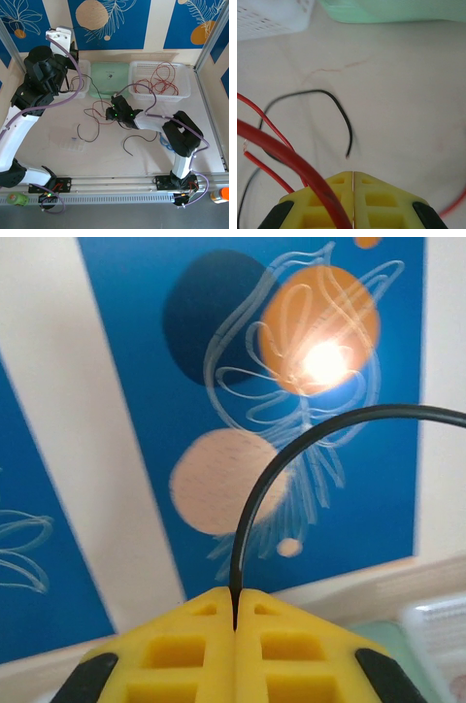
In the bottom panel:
Between the surface at (288, 322) and the surface at (164, 505), the greater distance from the camera belongs to the surface at (164, 505).
Looking through the camera, the surface at (385, 480) is about 60.7 centimeters away.
Out of the surface at (287, 302) and the surface at (4, 617), the one further from the camera is the surface at (4, 617).
In this image, the depth of the surface at (21, 562) is roughly 55.6 centimeters.
The range from the camera to the surface at (296, 537) is 62.3 centimeters.
